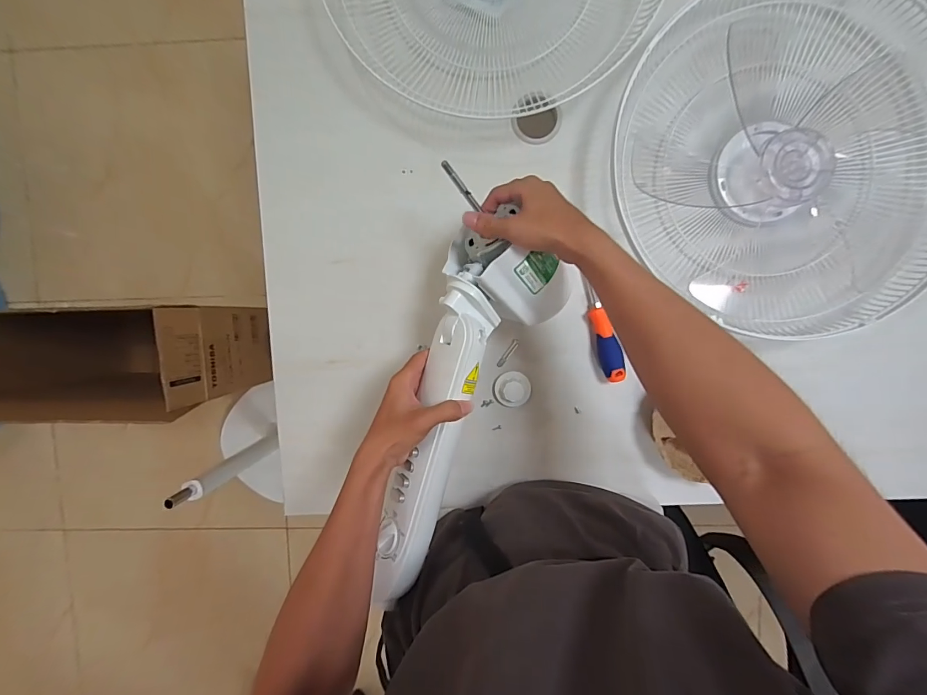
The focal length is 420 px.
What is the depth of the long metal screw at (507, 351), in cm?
61.2
